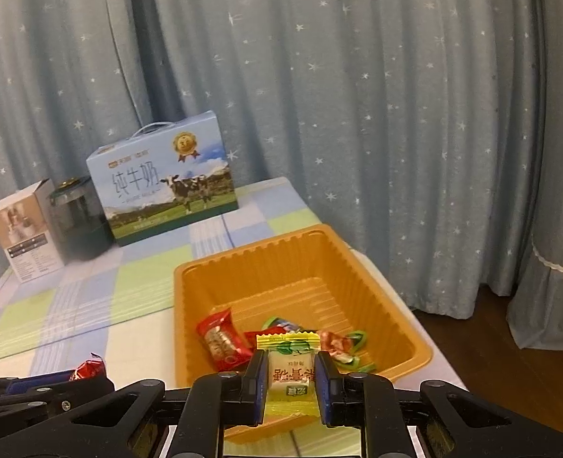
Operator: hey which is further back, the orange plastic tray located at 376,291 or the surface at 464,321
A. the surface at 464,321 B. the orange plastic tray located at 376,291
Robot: A. the surface at 464,321
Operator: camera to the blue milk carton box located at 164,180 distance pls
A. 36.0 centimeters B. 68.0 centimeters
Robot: B. 68.0 centimeters
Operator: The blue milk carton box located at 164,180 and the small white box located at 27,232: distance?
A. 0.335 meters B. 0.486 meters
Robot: A. 0.335 meters
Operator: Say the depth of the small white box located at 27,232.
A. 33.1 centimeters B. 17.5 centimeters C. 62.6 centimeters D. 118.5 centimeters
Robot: C. 62.6 centimeters
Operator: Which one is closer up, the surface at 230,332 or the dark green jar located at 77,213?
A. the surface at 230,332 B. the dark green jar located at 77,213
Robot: A. the surface at 230,332
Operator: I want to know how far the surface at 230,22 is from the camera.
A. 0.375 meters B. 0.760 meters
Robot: B. 0.760 meters
